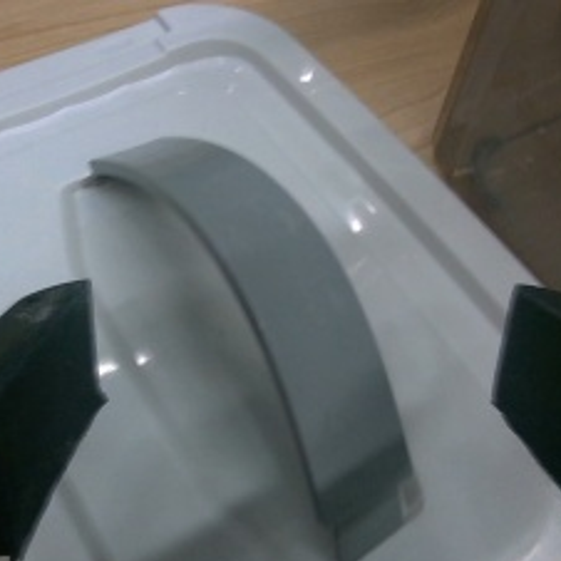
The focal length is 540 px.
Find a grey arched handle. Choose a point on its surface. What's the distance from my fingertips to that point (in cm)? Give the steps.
Where the fingertips would meet: at (294, 334), depth ≈ 11.4 cm
Grey arched handle: at (254, 227), depth ≈ 11.1 cm
Ahead = object depth − fingertip depth = 11.1 − 11.4 = -0.3 cm
Right of the fingertips ≈ -0.8 cm
Down from the fingertips ≈ -2.2 cm
Straight-line distance = √(ahead² + right² + down²) = √((-0.3)² + (-0.8)² + (-2.2)²) = 2.4 cm
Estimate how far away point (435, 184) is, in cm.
18.1
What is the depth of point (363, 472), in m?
0.111
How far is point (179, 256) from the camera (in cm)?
16.4
